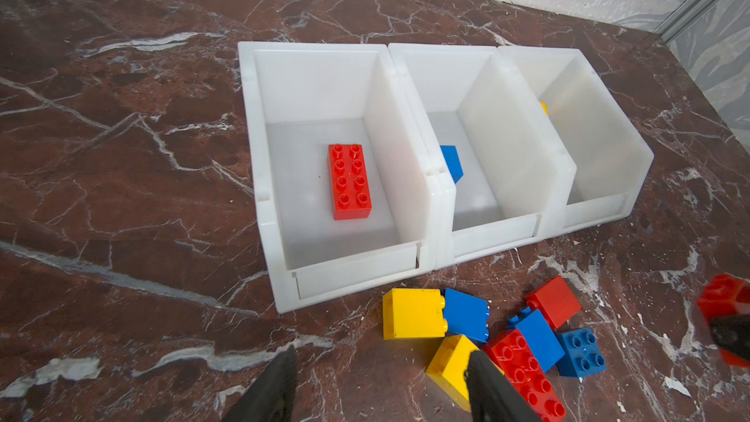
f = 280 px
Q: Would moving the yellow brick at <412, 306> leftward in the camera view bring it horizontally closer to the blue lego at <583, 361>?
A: No.
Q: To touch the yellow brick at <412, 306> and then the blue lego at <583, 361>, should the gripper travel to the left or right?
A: Right.
